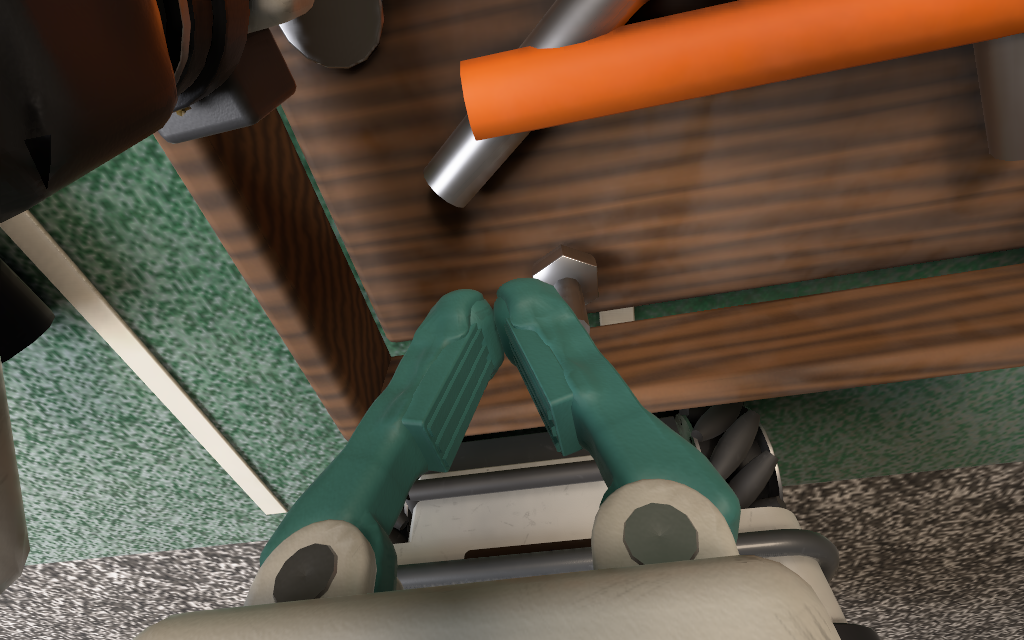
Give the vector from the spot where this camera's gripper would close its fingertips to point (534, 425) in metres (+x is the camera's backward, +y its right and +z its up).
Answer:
(-0.197, 0.019, -0.073)

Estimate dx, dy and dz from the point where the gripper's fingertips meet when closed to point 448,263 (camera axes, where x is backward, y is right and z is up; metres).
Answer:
(-0.247, -0.047, 0.044)

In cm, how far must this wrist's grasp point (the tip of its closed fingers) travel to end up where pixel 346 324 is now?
21.7

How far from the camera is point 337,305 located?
0.996 feet

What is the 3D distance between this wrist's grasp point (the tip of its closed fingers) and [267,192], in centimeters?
18.8

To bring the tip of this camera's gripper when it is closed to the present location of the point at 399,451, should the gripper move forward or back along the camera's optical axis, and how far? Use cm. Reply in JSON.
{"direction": "back", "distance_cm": 3.4}

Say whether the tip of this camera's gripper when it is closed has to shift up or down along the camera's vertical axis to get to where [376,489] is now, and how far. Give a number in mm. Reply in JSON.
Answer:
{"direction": "down", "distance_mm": 30}

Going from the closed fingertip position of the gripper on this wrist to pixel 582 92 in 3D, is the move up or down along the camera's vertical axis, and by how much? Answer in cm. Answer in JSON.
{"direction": "up", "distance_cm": 12.1}

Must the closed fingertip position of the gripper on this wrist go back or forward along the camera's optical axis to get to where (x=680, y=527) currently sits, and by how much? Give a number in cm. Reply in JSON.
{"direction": "back", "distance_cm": 6.2}

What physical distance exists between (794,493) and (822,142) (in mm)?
470

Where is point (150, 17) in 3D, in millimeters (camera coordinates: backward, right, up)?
(-91, -70, 58)

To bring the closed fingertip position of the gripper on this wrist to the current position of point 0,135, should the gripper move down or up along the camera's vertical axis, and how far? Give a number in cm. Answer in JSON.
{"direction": "up", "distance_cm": 2.6}

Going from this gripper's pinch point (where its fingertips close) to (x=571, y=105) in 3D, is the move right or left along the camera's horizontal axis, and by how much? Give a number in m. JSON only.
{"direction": "right", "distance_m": 0.036}

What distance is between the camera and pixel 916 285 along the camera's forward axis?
0.332 metres

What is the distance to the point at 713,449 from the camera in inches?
16.62

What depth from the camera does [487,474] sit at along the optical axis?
0.404 meters

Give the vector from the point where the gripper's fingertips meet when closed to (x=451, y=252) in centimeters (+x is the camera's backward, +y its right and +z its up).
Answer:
(-24.1, -4.4, 5.1)

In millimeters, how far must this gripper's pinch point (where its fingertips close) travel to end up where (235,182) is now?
175

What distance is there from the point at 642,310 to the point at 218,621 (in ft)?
1.276

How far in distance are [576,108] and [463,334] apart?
0.656 ft
